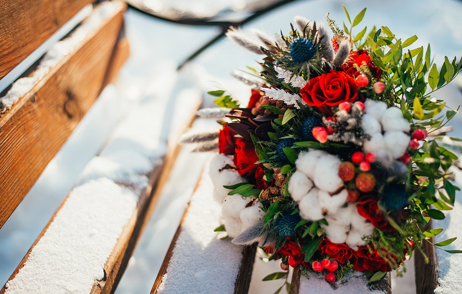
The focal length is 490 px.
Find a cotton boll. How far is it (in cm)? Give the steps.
Pixel: (327, 173)
Edges: (327, 153), (328, 191)
Span in the image = √((328 − 327)² + (191 − 153)²) = 38 px
True span ≈ 3.6 cm
Distance from the camera = focal length × true span ÷ span in the image = 490 × 3.6 ÷ 38 = 46.4 cm
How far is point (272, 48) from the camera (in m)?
0.559
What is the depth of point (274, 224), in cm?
50.4
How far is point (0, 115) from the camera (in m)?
0.597
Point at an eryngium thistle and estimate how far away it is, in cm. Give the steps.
Pixel: (302, 50)
Edges: (292, 58), (312, 42)
Span in the image = √((312 − 292)² + (58 − 42)²) = 26 px
True span ≈ 2.5 cm
Distance from the camera = focal length × true span ÷ span in the image = 490 × 2.5 ÷ 26 = 47.1 cm
